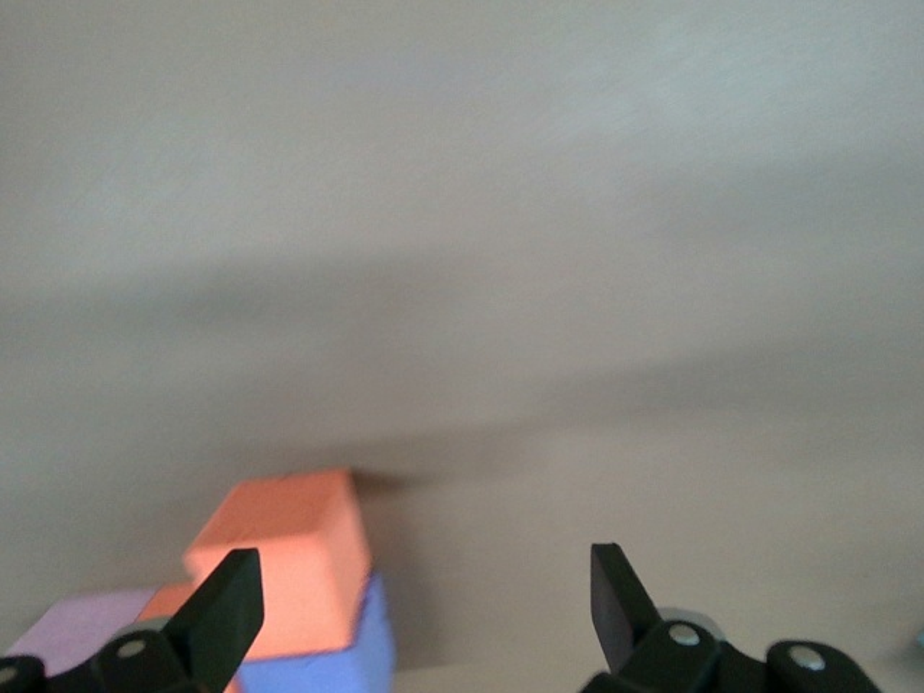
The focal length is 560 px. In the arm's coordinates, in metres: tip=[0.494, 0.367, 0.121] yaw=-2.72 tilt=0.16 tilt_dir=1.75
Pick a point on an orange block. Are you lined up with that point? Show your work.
Orange block: pixel (303, 523)
Going straight down, the gripper lands at: (450, 401)
Error right in the image ≈ -0.065 m
Error up in the image ≈ -0.043 m
Image right, in the arm's axes = (cos(yaw), sin(yaw)) = (cos(-2.72), sin(-2.72)) = (-0.912, -0.409)
Image up, in the arm's axes = (-sin(yaw), cos(yaw)) = (0.409, -0.912)
Move = error right * image right + error up * image up = -0.065 * (-0.912, -0.409) + (-0.043) * (0.409, -0.912) = (0.042, 0.066) m
Target = tip + move = (0.494, 0.367) + (0.042, 0.066) = (0.536, 0.433) m
Distance to move = sqrt(0.042^2 + 0.066^2) = 0.078 m
Lined up (within 0.02 m)? 0.078 >= 0.02, so no
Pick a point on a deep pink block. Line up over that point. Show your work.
Deep pink block: pixel (78, 624)
Going straight down, the gripper lands at: (450, 401)
Error right in the image ≈ -0.200 m
Error up in the image ≈ -0.119 m
Image right, in the arm's axes = (cos(yaw), sin(yaw)) = (cos(-2.72), sin(-2.72)) = (-0.912, -0.409)
Image up, in the arm's axes = (-sin(yaw), cos(yaw)) = (0.409, -0.912)
Move = error right * image right + error up * image up = -0.200 * (-0.912, -0.409) + (-0.119) * (0.409, -0.912) = (0.134, 0.190) m
Target = tip + move = (0.494, 0.367) + (0.134, 0.190) = (0.628, 0.557) m
Distance to move = sqrt(0.134^2 + 0.190^2) = 0.232 m
Already lined up (within 0.02 m)? 0.232 >= 0.02, so no
